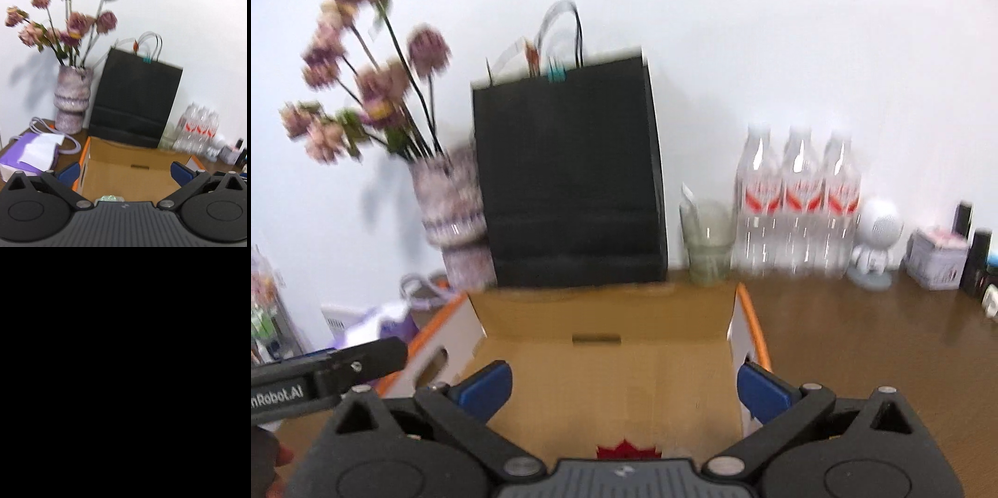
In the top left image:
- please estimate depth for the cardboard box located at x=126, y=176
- It's about 36.7 cm away.
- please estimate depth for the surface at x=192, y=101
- It's about 57.3 cm away.
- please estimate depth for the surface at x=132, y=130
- It's about 49.0 cm away.
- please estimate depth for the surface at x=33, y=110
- It's about 57.7 cm away.
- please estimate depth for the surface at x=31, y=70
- It's about 51.8 cm away.
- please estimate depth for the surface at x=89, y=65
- It's about 51.8 cm away.
